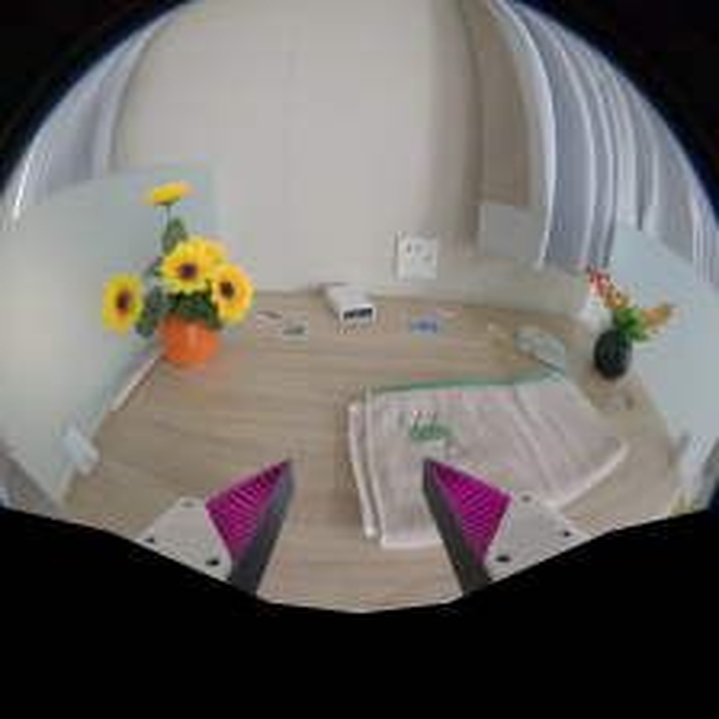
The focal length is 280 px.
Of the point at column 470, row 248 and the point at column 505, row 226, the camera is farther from the point at column 470, row 248.
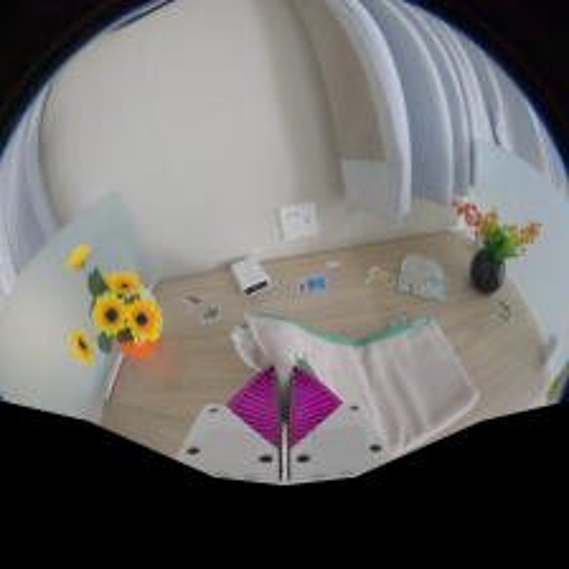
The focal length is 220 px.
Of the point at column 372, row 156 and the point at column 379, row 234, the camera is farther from the point at column 379, row 234.
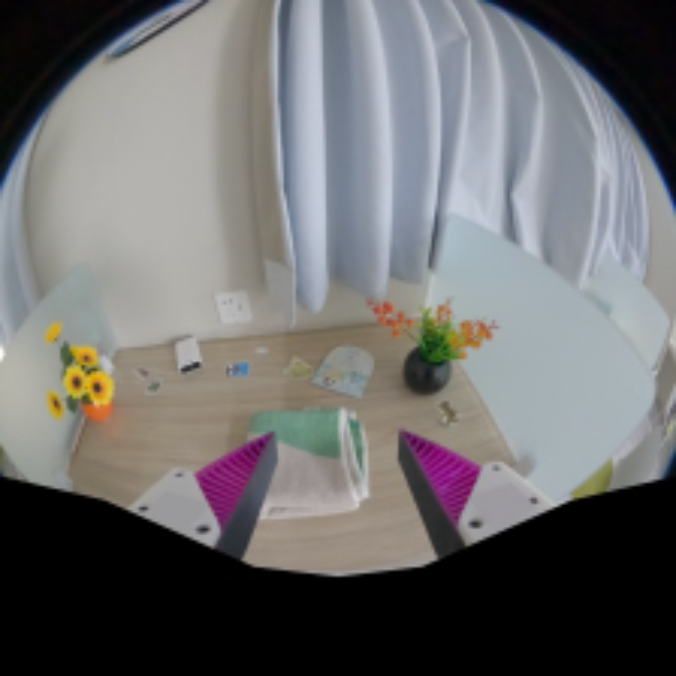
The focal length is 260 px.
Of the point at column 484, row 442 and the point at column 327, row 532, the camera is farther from the point at column 484, row 442.
